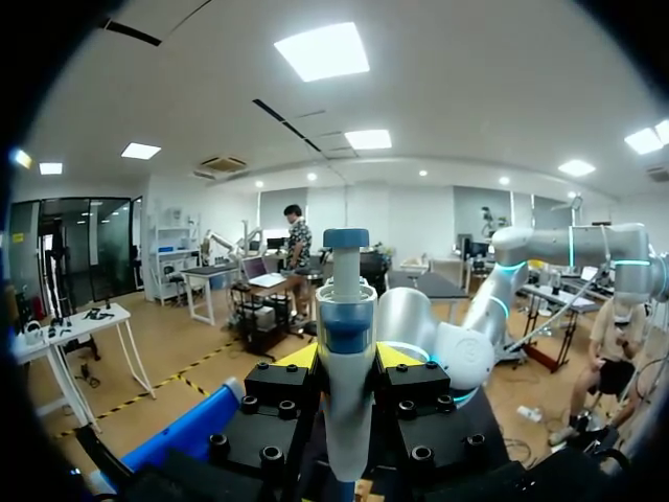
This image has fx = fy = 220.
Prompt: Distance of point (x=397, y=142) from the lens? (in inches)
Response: 115.9

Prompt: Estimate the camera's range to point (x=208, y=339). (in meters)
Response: 2.230

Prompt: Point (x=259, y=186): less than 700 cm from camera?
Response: yes

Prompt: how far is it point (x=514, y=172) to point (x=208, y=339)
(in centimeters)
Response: 548.5

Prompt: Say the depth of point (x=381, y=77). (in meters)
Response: 1.428

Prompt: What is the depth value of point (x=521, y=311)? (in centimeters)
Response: 299.6

